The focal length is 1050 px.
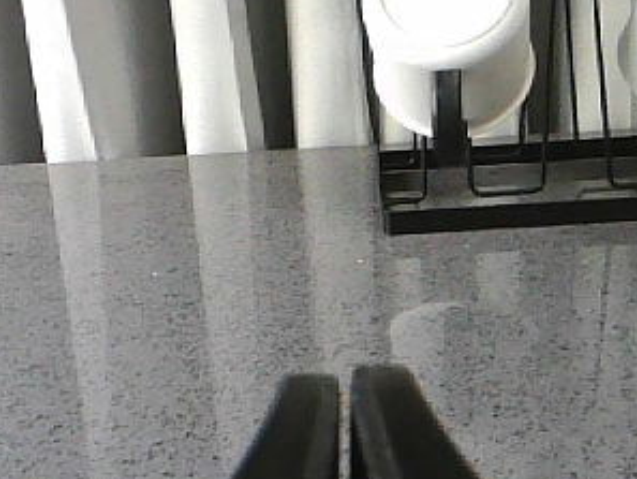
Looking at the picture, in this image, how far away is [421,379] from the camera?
44.0 cm

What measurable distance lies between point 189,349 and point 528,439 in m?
0.168

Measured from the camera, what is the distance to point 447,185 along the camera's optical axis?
641 mm

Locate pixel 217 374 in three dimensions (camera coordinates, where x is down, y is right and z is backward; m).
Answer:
(0.058, -0.043, -0.459)

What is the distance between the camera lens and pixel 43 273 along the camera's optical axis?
58.9 centimetres

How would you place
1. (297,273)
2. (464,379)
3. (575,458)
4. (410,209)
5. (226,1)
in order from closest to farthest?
(575,458)
(464,379)
(297,273)
(410,209)
(226,1)

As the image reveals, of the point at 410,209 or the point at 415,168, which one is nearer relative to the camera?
the point at 410,209

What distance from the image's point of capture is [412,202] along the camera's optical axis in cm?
62.0

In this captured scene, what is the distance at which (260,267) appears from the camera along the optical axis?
570mm

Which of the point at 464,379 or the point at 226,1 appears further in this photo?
the point at 226,1

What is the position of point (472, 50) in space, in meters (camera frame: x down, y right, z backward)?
(-0.094, 0.077, -0.518)

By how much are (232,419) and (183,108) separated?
16.31 inches

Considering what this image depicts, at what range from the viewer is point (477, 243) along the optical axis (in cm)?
57.5

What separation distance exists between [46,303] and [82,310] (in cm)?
2.5

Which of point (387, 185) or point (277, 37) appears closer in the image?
point (387, 185)

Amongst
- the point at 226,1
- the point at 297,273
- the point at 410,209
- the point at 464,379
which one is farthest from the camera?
the point at 226,1

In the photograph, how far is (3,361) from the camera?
0.491 meters

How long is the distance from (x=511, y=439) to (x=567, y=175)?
304 millimetres

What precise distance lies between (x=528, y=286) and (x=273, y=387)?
0.147 metres

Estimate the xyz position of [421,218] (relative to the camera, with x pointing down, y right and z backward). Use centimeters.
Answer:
(-1.2, 5.9, -59.8)

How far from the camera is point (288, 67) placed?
0.804 meters

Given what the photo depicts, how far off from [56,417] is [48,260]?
0.608 ft

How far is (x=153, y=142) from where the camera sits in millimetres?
824
